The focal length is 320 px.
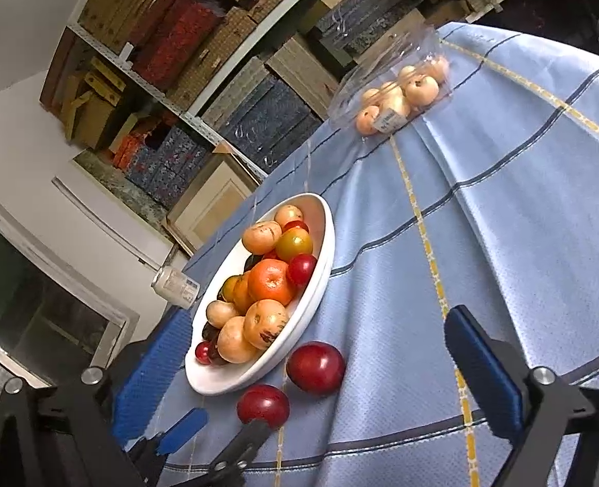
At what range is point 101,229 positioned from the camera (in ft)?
4.88

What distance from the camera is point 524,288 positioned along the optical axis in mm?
142

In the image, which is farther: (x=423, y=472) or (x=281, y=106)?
(x=281, y=106)

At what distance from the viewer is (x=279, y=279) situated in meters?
0.30

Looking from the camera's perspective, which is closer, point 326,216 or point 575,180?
point 575,180

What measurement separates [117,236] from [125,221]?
107 mm

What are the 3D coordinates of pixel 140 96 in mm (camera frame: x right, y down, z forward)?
(-953, -842, 1560)

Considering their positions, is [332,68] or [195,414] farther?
[332,68]

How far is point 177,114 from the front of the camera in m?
1.36

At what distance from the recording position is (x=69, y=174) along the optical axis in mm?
1427

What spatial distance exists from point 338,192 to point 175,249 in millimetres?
1588

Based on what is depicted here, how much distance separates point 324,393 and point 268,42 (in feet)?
4.65

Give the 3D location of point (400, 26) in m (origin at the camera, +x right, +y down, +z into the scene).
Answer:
(0.391, -0.850, 0.993)

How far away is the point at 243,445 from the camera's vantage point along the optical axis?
0.17 meters

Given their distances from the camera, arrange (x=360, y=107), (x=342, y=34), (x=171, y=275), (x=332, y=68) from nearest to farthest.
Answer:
(x=360, y=107) → (x=171, y=275) → (x=342, y=34) → (x=332, y=68)

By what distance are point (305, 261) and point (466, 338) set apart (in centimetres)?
20.4

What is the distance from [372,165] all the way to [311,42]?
1217 millimetres

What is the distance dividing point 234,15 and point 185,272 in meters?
1.01

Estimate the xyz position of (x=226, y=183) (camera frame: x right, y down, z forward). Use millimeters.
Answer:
(-350, -279, 1468)

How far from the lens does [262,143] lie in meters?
1.45

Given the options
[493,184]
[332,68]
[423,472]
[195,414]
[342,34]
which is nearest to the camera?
[423,472]

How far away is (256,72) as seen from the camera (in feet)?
4.04

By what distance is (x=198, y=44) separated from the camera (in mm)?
1077
